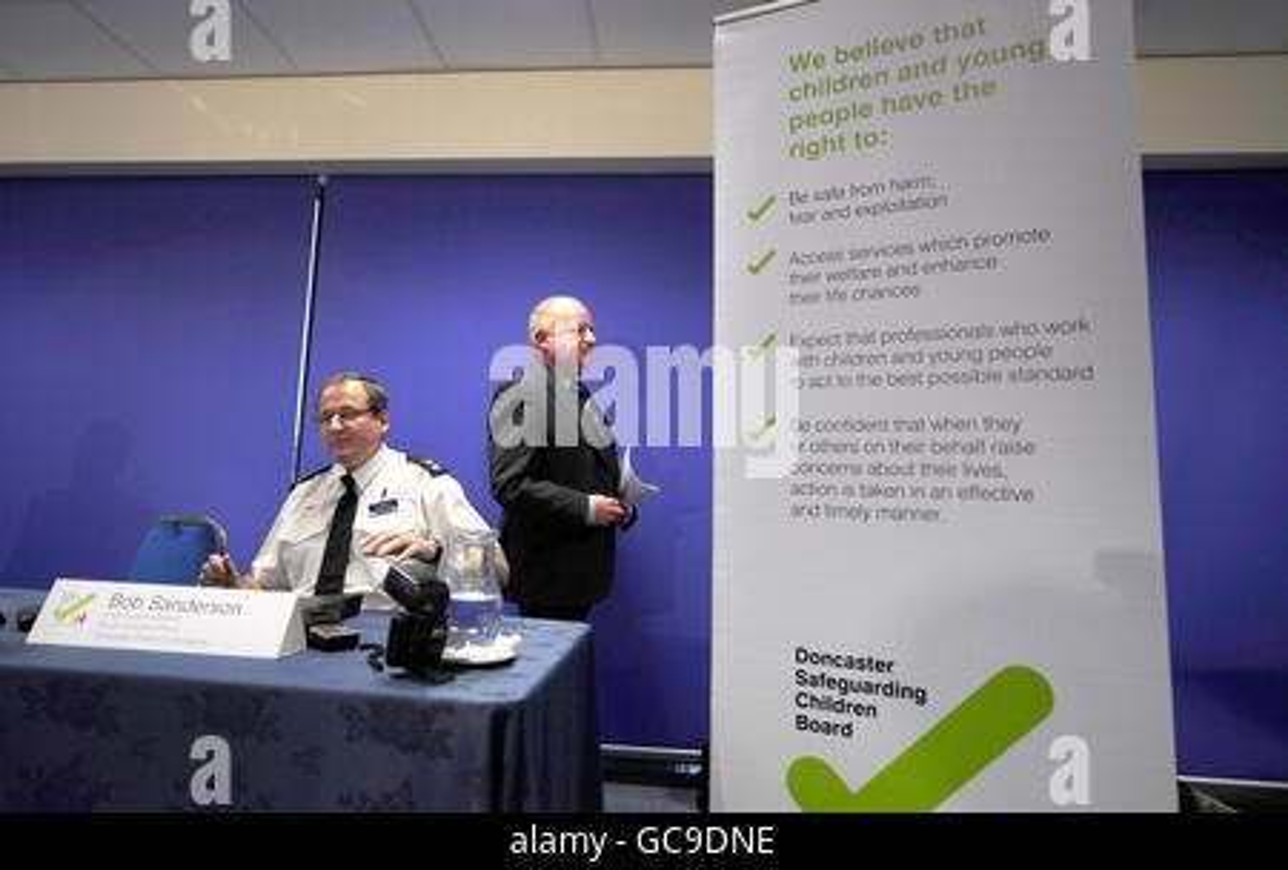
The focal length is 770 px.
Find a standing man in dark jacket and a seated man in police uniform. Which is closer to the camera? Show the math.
Standing man in dark jacket: at (556, 470), depth ≈ 219.8 cm
Seated man in police uniform: at (373, 510), depth ≈ 189.8 cm
Comparison: 189.8 < 219.8
Closer: seated man in police uniform
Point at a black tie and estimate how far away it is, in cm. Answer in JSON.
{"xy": [339, 542], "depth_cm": 185.7}
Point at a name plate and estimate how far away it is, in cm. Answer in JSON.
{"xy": [170, 619], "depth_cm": 130.3}
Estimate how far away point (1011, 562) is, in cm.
125.9
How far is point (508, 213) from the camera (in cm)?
294.7
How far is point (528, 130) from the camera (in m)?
2.835
